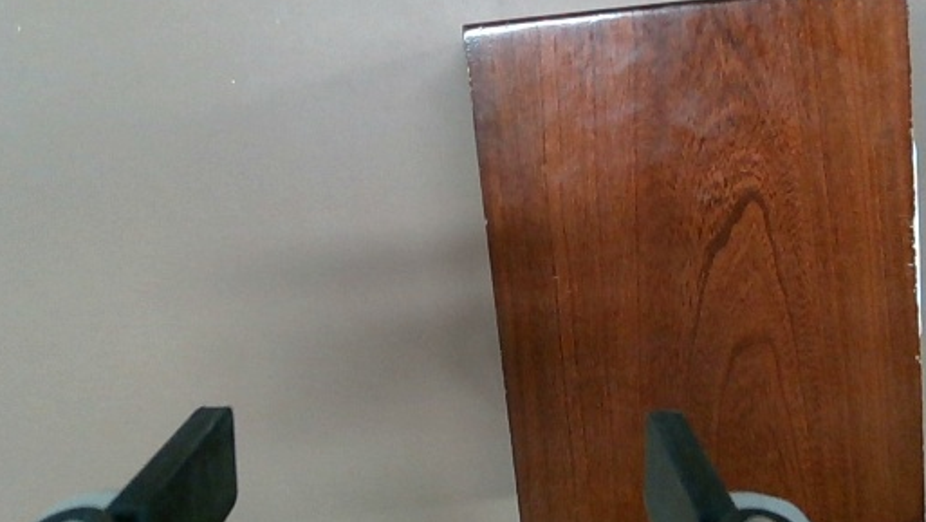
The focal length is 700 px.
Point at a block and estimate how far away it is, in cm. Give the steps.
Location: (699, 163)
Edges: (683, 2), (735, 488)
Apparent size = sqrt((735 - 683)^2 + (488 - 2)^2) = 489 px
True size: about 29.8 cm
Distance from the camera = focal length * true size / apparent size = 700 * 29.8 / 489 = 42.7 cm
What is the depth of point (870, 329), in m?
0.42
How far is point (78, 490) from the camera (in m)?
0.64
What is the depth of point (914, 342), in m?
0.42
